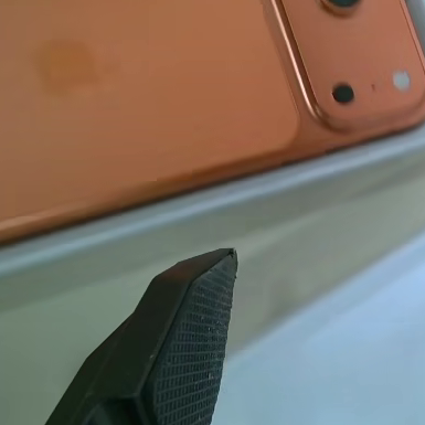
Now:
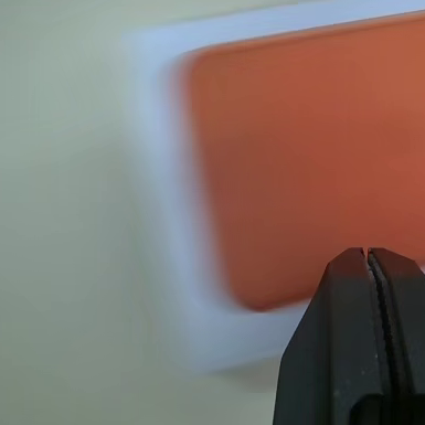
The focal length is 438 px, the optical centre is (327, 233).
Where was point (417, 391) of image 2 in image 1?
on the gripper
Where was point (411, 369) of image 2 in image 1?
on the gripper
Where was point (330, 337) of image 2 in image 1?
on the gripper
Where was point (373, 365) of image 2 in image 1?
on the gripper
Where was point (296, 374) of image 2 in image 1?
on the gripper
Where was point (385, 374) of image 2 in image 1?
on the gripper
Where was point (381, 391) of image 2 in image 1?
on the gripper
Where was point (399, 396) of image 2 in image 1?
on the gripper
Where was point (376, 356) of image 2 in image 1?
on the gripper
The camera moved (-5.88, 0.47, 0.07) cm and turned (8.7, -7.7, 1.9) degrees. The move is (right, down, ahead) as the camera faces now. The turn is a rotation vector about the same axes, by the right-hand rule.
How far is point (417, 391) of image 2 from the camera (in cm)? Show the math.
Match in image 1: it moves with the camera, so can't triangulate
Depth ≈ 5.8 cm
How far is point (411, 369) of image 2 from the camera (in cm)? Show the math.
Match in image 1: it moves with the camera, so can't triangulate
Depth ≈ 6.0 cm
